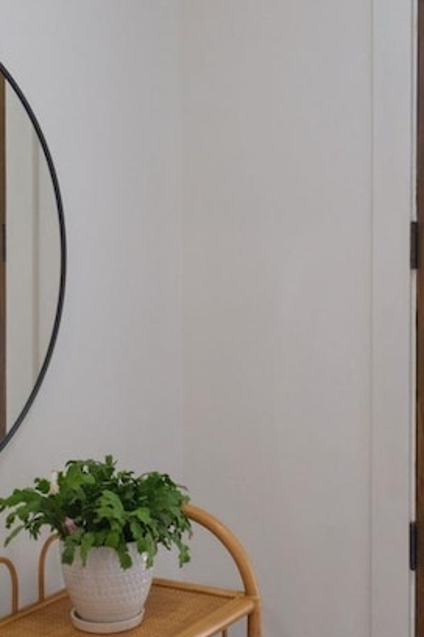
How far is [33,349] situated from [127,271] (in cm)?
42

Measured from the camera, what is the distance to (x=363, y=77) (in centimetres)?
232

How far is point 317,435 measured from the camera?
238 centimetres

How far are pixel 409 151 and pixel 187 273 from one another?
1.90ft

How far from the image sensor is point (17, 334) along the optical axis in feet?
6.48

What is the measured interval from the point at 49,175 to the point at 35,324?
274mm

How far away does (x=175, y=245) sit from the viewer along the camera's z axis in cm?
255

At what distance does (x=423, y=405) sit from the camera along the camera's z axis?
7.34 feet

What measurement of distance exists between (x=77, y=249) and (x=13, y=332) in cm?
32

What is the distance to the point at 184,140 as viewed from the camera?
257 centimetres

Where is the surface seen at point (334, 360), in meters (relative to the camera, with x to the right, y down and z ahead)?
(0.25, 0.09, 2.36)

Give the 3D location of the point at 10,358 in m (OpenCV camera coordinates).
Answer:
(-0.35, 0.07, 1.95)

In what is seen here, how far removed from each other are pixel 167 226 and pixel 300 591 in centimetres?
84

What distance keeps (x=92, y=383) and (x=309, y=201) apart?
58 cm

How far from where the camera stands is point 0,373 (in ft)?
6.32

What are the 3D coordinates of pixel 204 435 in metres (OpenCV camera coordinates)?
(-0.02, 0.26, 2.54)

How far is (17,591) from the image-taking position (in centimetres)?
202

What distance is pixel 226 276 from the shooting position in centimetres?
251

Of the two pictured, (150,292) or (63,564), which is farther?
(150,292)

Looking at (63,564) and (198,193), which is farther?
(198,193)
